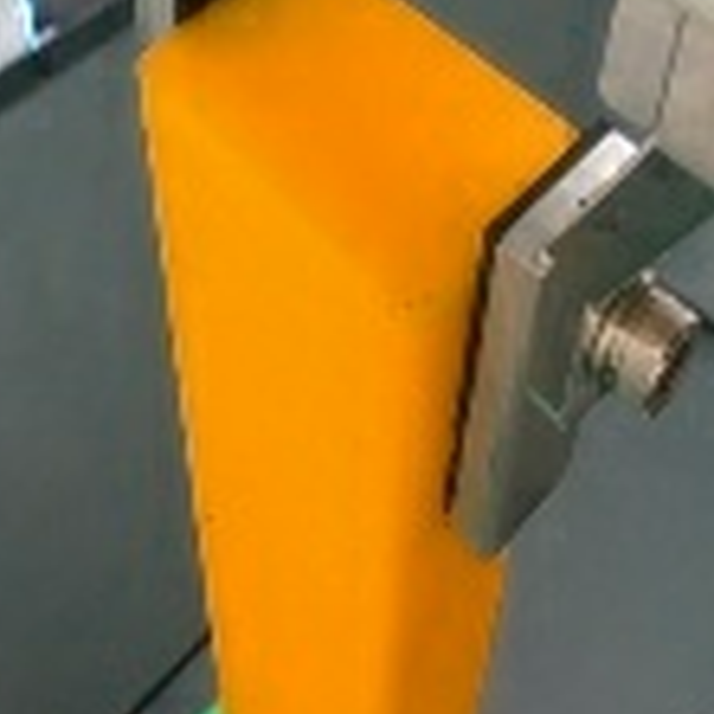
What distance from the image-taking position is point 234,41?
0.134 metres

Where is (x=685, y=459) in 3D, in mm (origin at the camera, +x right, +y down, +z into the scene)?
(185, 45, 583)

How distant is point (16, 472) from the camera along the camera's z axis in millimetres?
442

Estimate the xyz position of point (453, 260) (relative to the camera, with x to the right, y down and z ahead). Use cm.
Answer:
(1.0, -0.8, 11.4)

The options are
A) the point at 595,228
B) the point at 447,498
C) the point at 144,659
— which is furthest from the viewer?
the point at 144,659

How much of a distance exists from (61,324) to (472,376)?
37.2 centimetres

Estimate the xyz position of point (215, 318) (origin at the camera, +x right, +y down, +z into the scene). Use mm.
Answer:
(-20, -4, 143)

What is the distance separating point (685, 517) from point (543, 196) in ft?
1.575

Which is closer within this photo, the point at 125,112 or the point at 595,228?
the point at 595,228

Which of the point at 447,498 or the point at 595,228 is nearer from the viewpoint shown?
the point at 595,228

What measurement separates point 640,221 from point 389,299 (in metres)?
0.028

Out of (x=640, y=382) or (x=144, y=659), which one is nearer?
(x=640, y=382)

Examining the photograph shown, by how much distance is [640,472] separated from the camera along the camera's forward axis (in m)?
0.576

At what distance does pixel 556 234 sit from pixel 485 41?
1.828 feet

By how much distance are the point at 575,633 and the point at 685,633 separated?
56 millimetres

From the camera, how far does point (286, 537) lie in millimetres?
157

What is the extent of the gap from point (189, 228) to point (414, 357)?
0.040 m

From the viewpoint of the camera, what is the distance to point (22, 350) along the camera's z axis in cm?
45.0

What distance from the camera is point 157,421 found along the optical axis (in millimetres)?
487

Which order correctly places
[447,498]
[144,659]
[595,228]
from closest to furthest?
[595,228] → [447,498] → [144,659]

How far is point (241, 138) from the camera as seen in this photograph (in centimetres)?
12.4

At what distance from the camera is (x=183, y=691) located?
47.7 centimetres

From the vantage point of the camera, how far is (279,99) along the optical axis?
0.128m
